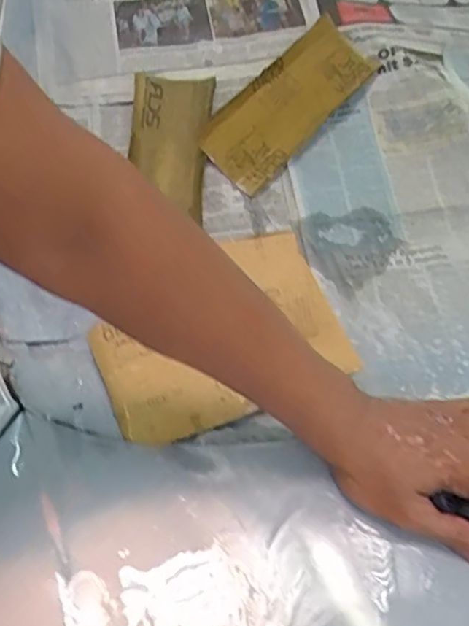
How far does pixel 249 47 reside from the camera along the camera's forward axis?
2.162 ft

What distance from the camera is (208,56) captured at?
654 mm

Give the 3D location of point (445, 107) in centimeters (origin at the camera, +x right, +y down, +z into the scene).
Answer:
(23.2, -22.6, 63.5)

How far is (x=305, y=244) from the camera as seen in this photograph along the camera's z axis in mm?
586

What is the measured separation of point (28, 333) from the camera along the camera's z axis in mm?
560

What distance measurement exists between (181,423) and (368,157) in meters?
0.359

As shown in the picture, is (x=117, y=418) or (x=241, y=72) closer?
(x=117, y=418)

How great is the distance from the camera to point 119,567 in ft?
1.321

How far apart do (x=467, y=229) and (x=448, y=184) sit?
5.3 centimetres

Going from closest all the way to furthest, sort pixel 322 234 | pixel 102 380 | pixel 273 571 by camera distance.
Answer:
1. pixel 273 571
2. pixel 102 380
3. pixel 322 234

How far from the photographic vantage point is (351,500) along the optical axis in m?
0.432

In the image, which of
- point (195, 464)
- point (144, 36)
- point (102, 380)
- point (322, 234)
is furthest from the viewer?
point (144, 36)

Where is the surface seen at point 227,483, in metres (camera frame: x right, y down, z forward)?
(-0.006, 0.130, 0.445)

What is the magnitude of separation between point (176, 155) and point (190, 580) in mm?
410

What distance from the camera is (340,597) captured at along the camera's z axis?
39.4 centimetres

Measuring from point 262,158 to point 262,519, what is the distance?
365mm

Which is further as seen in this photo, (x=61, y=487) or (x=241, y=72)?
(x=241, y=72)

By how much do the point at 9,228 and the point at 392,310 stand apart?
39.0cm

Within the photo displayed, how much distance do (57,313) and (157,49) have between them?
1.070 ft

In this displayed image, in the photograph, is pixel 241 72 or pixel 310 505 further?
pixel 241 72

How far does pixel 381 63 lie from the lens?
25.66 inches

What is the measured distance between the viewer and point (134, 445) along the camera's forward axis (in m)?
0.473

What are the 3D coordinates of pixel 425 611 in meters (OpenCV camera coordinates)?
(0.127, 0.197, 0.388)
